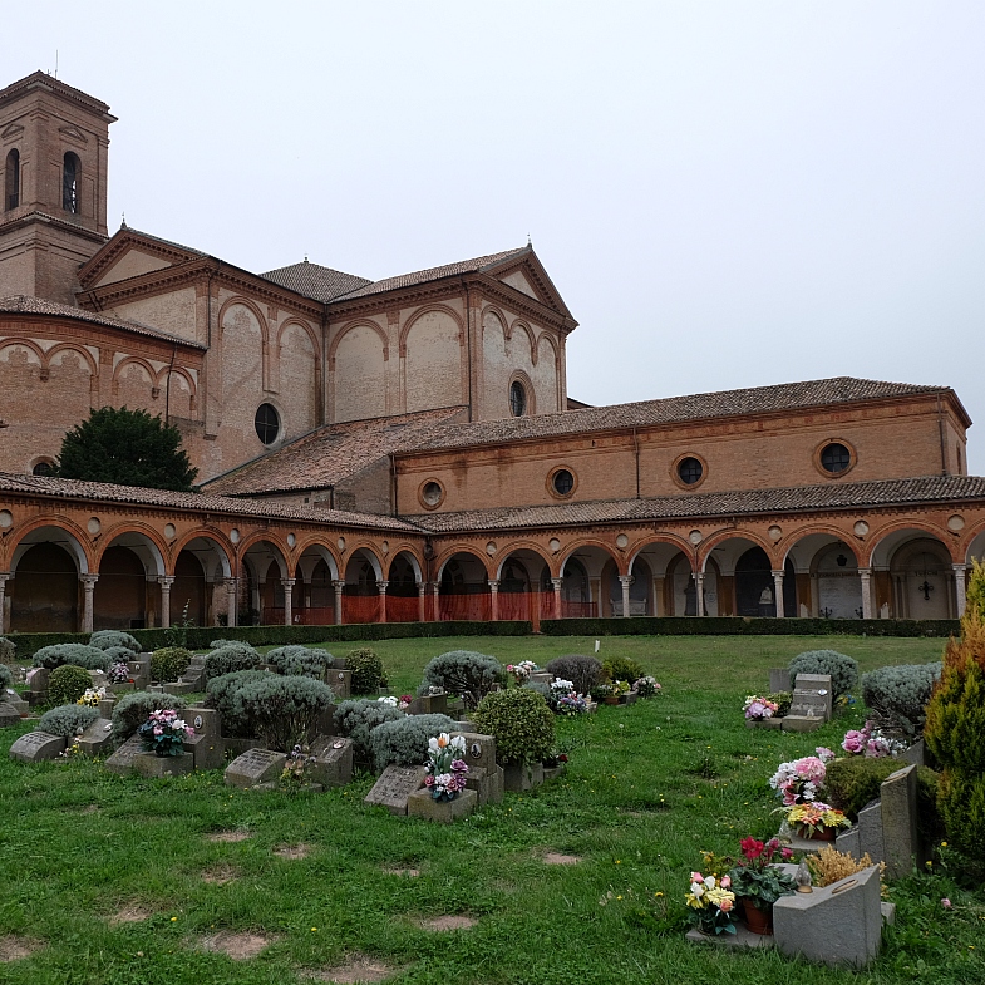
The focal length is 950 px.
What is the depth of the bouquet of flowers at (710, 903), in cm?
452.0
